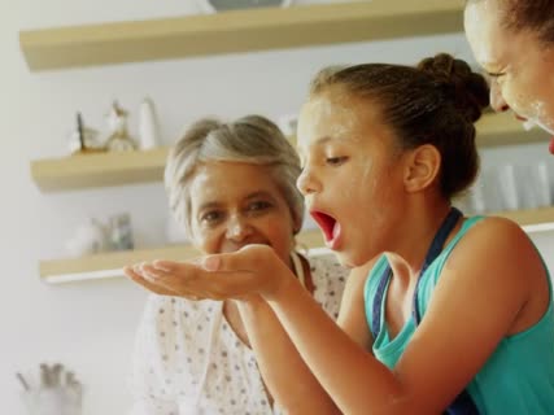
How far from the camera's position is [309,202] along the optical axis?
1327 millimetres

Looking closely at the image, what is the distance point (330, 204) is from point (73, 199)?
272 cm

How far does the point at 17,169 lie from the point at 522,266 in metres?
2.92

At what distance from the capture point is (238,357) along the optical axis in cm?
219

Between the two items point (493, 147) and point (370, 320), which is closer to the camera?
point (370, 320)

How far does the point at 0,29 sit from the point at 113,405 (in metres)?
1.42

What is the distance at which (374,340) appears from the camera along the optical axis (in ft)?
4.97

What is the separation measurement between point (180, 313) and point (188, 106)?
177cm

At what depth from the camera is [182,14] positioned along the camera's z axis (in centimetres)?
400

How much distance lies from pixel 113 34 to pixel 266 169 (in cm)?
168

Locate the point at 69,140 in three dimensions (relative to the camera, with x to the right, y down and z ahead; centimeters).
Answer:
(-72, -23, 378)

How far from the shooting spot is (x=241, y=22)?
369cm

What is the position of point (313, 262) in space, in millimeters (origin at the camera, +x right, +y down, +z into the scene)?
(77, 116, 2303)

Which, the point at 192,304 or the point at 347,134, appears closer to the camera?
the point at 347,134

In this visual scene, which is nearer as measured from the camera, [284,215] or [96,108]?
[284,215]

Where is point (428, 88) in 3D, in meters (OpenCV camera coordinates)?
(0.19, -0.15, 1.38)

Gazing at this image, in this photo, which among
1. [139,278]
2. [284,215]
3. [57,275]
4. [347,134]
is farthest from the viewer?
[57,275]

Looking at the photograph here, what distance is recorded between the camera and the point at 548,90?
124 centimetres

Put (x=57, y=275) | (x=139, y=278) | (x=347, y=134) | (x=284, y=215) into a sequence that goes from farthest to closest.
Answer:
1. (x=57, y=275)
2. (x=284, y=215)
3. (x=347, y=134)
4. (x=139, y=278)

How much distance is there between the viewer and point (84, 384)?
384 cm

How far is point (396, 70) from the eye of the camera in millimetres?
1385

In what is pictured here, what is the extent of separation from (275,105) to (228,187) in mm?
1909

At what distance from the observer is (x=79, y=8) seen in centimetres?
401
